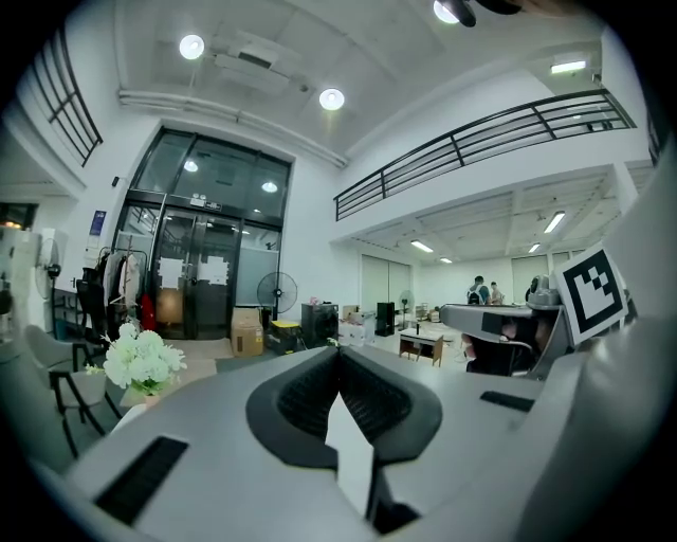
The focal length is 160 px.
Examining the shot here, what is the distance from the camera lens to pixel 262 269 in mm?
3508

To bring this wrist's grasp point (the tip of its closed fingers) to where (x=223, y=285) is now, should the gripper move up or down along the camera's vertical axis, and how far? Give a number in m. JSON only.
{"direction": "down", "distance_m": 0.296}

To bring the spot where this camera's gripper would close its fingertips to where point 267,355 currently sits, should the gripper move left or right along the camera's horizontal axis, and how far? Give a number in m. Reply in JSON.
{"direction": "left", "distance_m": 1.222}

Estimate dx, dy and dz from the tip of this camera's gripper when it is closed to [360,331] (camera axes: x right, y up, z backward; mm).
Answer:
(531, -1397, -3405)

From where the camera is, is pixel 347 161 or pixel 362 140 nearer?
pixel 362 140

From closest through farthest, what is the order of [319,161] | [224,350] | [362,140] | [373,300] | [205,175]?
[224,350]
[205,175]
[362,140]
[319,161]
[373,300]

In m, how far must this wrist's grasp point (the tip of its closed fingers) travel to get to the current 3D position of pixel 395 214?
3.088

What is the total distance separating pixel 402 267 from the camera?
6.949m

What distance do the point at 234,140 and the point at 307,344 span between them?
16.935 feet

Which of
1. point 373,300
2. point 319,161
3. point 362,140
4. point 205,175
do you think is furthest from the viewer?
point 373,300

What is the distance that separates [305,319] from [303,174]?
3753 mm

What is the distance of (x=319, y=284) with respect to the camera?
4.101m

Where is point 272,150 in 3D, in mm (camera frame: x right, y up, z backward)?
(-1713, 3147, -3572)

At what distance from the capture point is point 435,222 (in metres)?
3.253

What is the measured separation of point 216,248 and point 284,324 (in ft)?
6.981

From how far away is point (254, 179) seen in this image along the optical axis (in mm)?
3512

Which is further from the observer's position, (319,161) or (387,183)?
(319,161)

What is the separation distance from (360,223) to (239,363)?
3484mm

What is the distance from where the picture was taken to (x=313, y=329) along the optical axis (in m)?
2.955

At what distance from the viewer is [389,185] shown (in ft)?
10.388

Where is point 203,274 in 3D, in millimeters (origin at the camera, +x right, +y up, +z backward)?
(-2677, -125, -2705)

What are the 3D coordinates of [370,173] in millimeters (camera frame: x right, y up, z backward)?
(860, 2407, -3666)

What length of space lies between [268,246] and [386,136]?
13.439 ft

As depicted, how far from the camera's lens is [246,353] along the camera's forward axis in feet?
7.586

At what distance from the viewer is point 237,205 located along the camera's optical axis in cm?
324.1

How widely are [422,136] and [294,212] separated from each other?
339.3 cm

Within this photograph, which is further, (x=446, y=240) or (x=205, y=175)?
(x=446, y=240)
